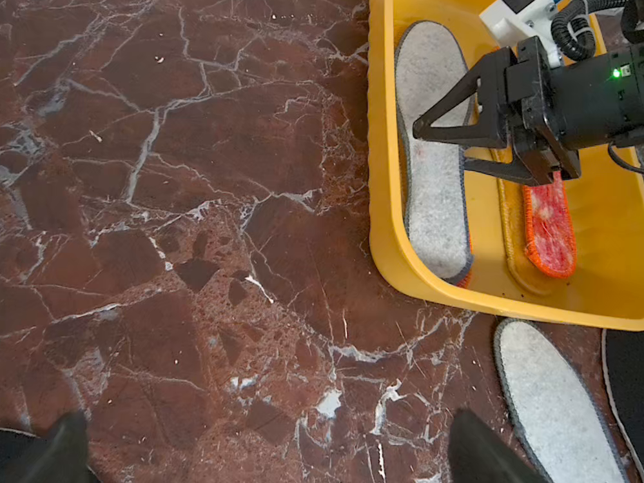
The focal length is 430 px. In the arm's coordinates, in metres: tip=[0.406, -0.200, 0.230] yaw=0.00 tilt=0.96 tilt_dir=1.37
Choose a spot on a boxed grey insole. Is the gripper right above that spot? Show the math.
Boxed grey insole: at (432, 193)
Where the gripper would land: (179, 424)
Error right in the picture ≈ 0.193 m
Error up in the picture ≈ 0.163 m
Picture right, in the arm's axes = (cos(yaw), sin(yaw)) = (cos(0.00), sin(0.00)) = (1.000, 0.000)
Picture up, in the arm's axes = (-sin(yaw), cos(yaw)) = (0.000, 1.000)
Move = error right · picture right + error up · picture up = 0.193 · (1.000, 0.000) + 0.163 · (0.000, 1.000) = (0.193, 0.163) m
Goal = tip + move = (0.406, -0.200) + (0.193, 0.163) = (0.599, -0.037) m
Distance to move = √(0.193² + 0.163²) = 0.253 m
Lined up (within 0.02 m)? 0.253 ≥ 0.02, so no
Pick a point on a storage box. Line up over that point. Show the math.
Storage box: at (381, 178)
Where the gripper would land: (179, 424)
Error right in the picture ≈ 0.132 m
Error up in the picture ≈ 0.157 m
Picture right, in the arm's axes = (cos(yaw), sin(yaw)) = (cos(0.00), sin(0.00)) = (1.000, 0.000)
Picture up, in the arm's axes = (-sin(yaw), cos(yaw)) = (0.000, 1.000)
Move = error right · picture right + error up · picture up = 0.132 · (1.000, 0.000) + 0.157 · (0.000, 1.000) = (0.132, 0.157) m
Goal = tip + move = (0.406, -0.200) + (0.132, 0.157) = (0.538, -0.043) m
Distance to move = √(0.132² + 0.157²) = 0.205 m
Lined up already (within 0.02 m)? 0.205 ≥ 0.02, so no
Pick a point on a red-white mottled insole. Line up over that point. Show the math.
Red-white mottled insole: at (550, 232)
Where the gripper would land: (179, 424)
Error right in the picture ≈ 0.319 m
Error up in the picture ≈ 0.146 m
Picture right, in the arm's axes = (cos(yaw), sin(yaw)) = (cos(0.00), sin(0.00)) = (1.000, 0.000)
Picture up, in the arm's axes = (-sin(yaw), cos(yaw)) = (0.000, 1.000)
Move = error right · picture right + error up · picture up = 0.319 · (1.000, 0.000) + 0.146 · (0.000, 1.000) = (0.319, 0.146) m
Goal = tip + move = (0.406, -0.200) + (0.319, 0.146) = (0.725, -0.054) m
Distance to move = √(0.319² + 0.146²) = 0.351 m
Lined up already (within 0.02 m)? 0.351 ≥ 0.02, so no
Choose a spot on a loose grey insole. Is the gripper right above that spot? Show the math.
Loose grey insole: at (566, 420)
Where the gripper would land: (179, 424)
Error right in the picture ≈ 0.308 m
Error up in the picture ≈ 0.002 m
Picture right, in the arm's axes = (cos(yaw), sin(yaw)) = (cos(0.00), sin(0.00)) = (1.000, 0.000)
Picture up, in the arm's axes = (-sin(yaw), cos(yaw)) = (0.000, 1.000)
Move = error right · picture right + error up · picture up = 0.308 · (1.000, 0.000) + 0.002 · (0.000, 1.000) = (0.308, 0.002) m
Goal = tip + move = (0.406, -0.200) + (0.308, 0.002) = (0.714, -0.198) m
Distance to move = √(0.308² + 0.002²) = 0.308 m
Lined up (within 0.02 m)? 0.308 ≥ 0.02, so no
